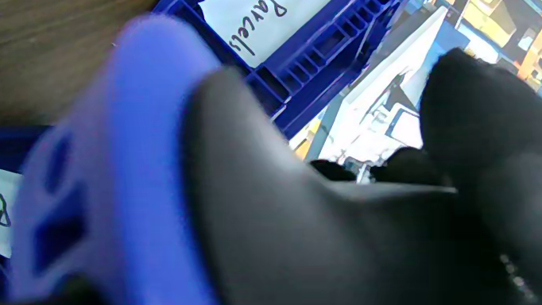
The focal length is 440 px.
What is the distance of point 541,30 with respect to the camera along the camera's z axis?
1037 mm

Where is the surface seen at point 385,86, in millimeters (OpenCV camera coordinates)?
(210, -122, 785)

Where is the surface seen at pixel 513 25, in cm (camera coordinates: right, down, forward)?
(58.8, -30.7, 102.4)

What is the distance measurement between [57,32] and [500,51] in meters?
0.961

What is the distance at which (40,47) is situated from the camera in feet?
1.030

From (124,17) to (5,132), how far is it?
0.420 feet

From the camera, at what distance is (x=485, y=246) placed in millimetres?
62

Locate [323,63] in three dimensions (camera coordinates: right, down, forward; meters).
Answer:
(0.044, -0.075, 0.360)

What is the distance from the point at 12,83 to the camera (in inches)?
12.66

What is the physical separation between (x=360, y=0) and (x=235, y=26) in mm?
108

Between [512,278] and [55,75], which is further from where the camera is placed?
[55,75]

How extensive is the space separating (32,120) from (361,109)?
1.682ft

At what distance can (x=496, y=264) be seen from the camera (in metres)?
0.060

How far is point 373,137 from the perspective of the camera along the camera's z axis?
2.365 ft

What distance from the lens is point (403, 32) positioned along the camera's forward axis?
34.48 inches

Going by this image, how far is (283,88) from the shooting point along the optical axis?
0.354 metres

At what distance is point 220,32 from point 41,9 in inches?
5.27

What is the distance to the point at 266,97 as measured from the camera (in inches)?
13.95

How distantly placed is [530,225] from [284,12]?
1.109 ft
